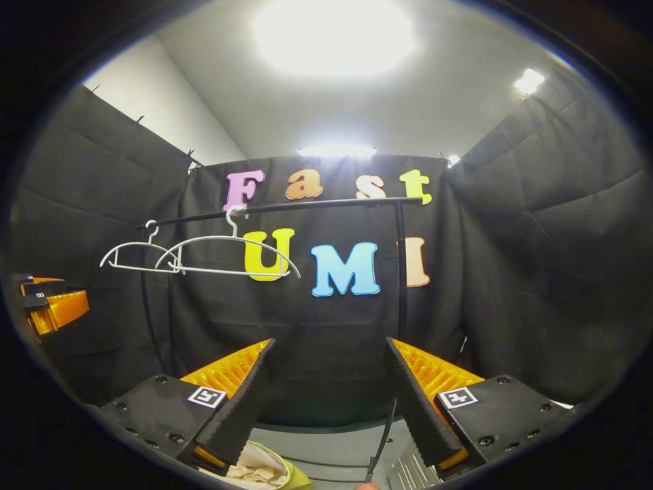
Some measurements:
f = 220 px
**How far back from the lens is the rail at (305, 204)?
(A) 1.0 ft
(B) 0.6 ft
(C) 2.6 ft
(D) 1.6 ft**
(D) 1.6 ft

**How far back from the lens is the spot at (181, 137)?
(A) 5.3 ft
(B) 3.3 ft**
(A) 5.3 ft

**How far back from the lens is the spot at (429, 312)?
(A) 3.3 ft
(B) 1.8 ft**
(A) 3.3 ft

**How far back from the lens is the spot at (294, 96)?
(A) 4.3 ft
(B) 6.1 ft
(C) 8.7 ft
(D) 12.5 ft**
(B) 6.1 ft

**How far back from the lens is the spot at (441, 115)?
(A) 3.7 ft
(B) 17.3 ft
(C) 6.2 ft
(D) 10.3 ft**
(C) 6.2 ft

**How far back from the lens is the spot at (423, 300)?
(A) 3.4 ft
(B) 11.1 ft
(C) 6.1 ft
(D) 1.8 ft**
(A) 3.4 ft

